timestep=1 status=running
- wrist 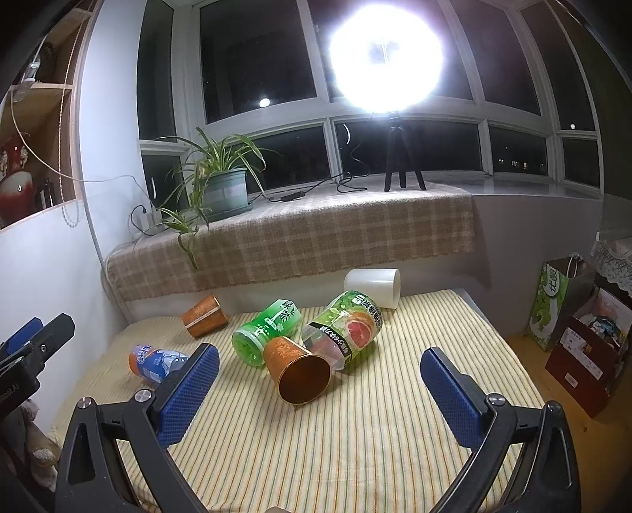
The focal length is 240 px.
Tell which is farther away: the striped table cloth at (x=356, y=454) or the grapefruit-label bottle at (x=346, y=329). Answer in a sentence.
The farther one is the grapefruit-label bottle.
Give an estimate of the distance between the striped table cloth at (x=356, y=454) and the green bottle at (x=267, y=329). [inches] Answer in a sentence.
That's roughly 8.6 inches.
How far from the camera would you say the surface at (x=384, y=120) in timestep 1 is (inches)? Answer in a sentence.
The surface at (x=384, y=120) in timestep 1 sits about 39.5 inches away.
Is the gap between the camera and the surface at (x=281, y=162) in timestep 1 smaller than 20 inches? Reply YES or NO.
NO
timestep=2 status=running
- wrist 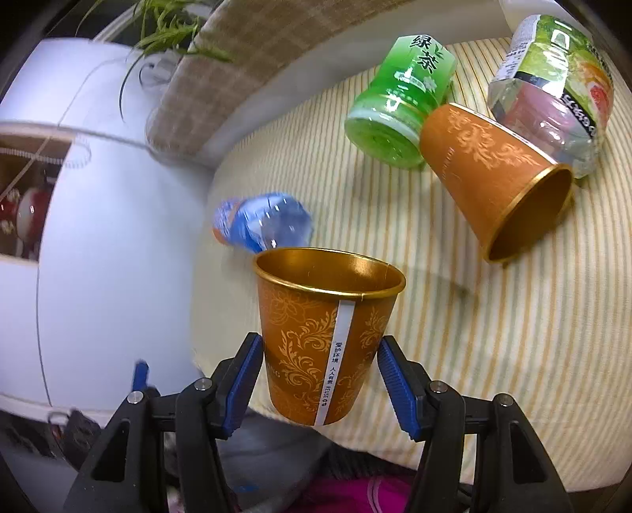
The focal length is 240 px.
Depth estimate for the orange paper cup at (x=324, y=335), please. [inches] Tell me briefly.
Estimated at 3.6 inches.
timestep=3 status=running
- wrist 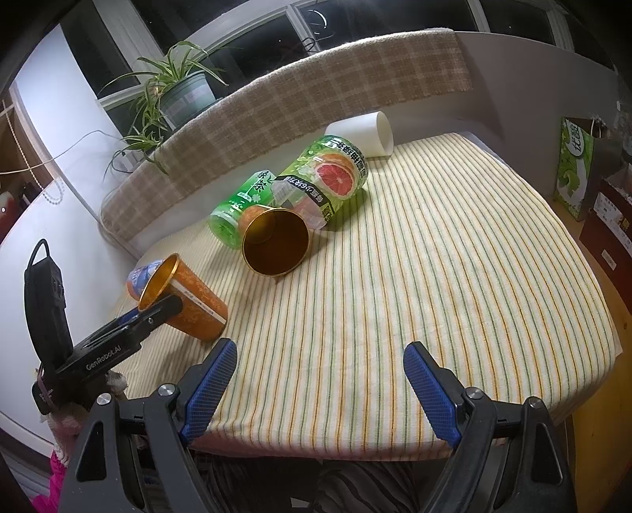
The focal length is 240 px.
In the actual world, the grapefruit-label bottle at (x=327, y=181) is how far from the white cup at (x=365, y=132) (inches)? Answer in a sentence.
The distance is about 5.3 inches.
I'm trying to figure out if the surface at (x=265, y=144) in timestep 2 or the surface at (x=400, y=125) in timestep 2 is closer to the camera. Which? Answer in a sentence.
The surface at (x=400, y=125) in timestep 2 is in front.
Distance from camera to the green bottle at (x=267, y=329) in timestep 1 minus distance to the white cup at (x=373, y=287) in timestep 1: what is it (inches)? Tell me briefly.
Something like -2.6 inches.
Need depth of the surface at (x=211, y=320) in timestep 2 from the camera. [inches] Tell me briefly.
Around 14.9 inches.
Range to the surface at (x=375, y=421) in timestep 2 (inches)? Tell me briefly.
Close to 6.5 inches.
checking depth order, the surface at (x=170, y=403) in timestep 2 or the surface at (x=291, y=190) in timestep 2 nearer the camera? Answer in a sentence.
The surface at (x=170, y=403) in timestep 2 is nearer.
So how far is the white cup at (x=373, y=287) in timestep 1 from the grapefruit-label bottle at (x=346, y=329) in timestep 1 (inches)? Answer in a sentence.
It comes to 5.5 inches.
